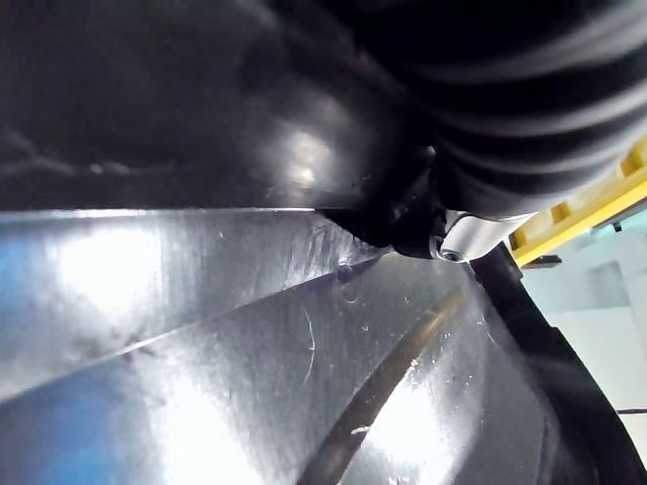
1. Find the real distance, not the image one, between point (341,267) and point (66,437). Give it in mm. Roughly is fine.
Approximately 70 mm.
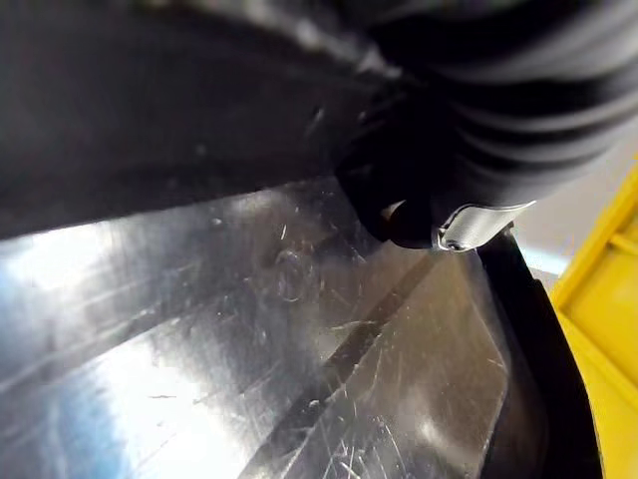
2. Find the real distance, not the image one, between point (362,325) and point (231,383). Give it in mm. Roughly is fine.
Approximately 45 mm.
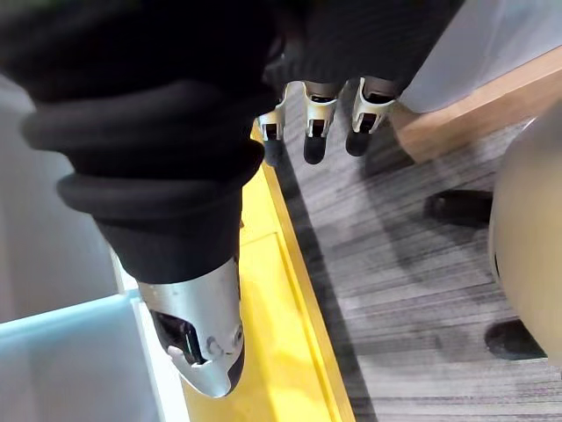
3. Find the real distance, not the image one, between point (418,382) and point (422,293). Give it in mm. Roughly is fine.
Approximately 203 mm.
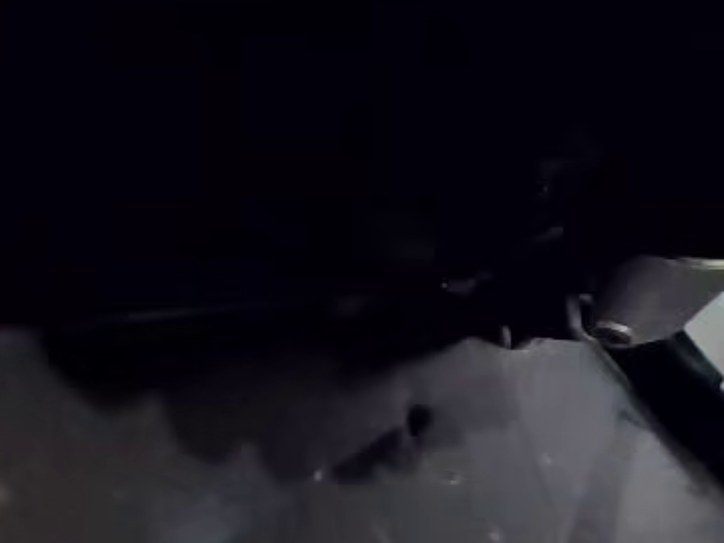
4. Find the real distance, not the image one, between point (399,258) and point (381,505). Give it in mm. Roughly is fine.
Approximately 44 mm.
